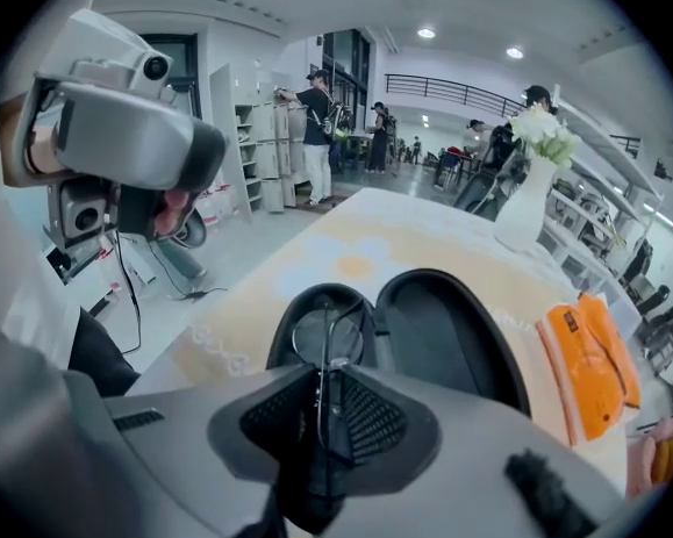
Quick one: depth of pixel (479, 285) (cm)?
20.2cm
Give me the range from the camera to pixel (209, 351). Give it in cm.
12.7cm
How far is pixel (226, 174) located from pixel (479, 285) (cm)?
240.8cm
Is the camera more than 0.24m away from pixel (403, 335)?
no
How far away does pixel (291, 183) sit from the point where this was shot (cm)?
213.7cm
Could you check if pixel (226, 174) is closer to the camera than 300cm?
yes
